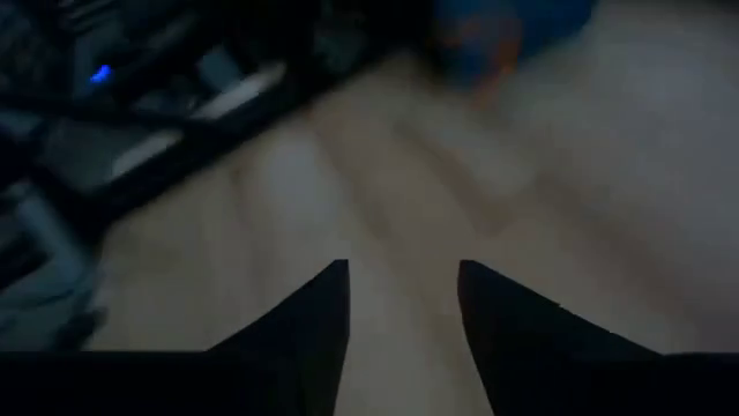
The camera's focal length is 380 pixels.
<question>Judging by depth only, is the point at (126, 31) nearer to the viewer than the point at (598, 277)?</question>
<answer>Nope</answer>
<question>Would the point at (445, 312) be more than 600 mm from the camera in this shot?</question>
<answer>Nope</answer>
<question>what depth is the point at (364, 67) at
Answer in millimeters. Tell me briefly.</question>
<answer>The point at (364, 67) is at a depth of 538 mm.</answer>
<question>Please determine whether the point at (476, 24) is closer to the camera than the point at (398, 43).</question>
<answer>Yep</answer>
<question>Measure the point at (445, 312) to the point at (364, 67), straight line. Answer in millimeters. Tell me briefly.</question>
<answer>The 3D distance between the point at (445, 312) and the point at (364, 67) comes to 389 mm.</answer>
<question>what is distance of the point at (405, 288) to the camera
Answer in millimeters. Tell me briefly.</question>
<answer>From where the picture was taken, the point at (405, 288) is about 297 mm away.</answer>
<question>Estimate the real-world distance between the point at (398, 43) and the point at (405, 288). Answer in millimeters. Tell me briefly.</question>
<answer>The 3D distance between the point at (398, 43) and the point at (405, 288) comes to 383 mm.</answer>
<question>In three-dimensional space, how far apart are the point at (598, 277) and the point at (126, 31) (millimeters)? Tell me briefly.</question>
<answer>Measured point to point, the point at (598, 277) and the point at (126, 31) are 918 mm apart.</answer>
